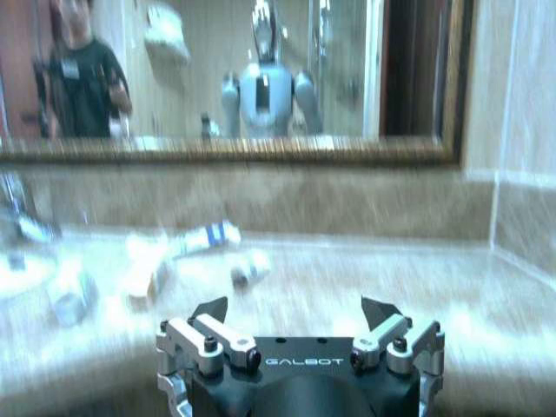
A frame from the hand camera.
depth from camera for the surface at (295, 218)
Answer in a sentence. The depth is 687 millimetres.
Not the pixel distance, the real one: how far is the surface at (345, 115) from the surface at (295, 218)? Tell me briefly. Estimated: 211 millimetres.
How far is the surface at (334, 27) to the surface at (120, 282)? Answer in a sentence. It's about 548 millimetres.
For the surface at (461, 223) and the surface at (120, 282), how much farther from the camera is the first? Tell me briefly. By about 194 millimetres.
